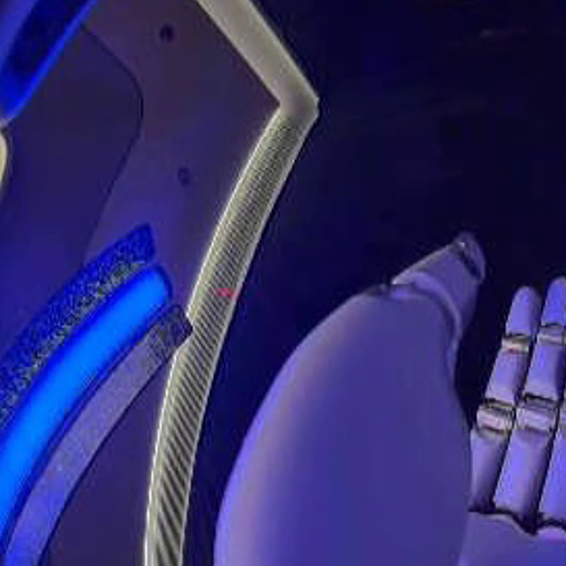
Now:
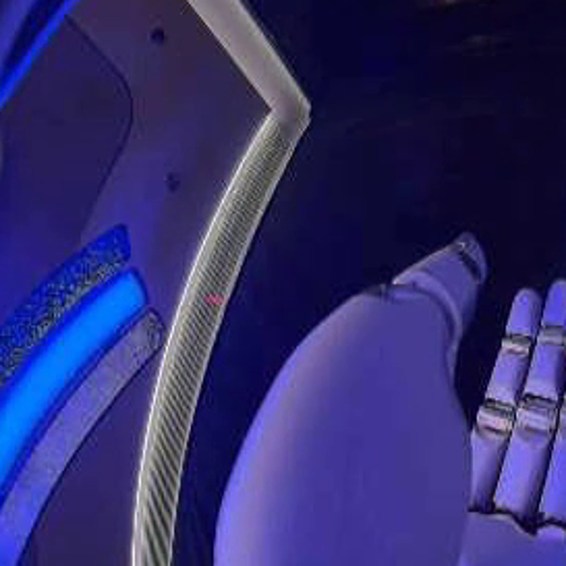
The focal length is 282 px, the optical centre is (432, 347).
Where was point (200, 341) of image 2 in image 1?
[211, 333]
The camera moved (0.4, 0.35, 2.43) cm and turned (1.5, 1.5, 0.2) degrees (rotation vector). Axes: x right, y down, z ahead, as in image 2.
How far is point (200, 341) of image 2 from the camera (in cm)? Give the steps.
In image 1: (211, 333)
Lens distortion: too large to triangulate
Estimated depth ≈ 115.8 cm
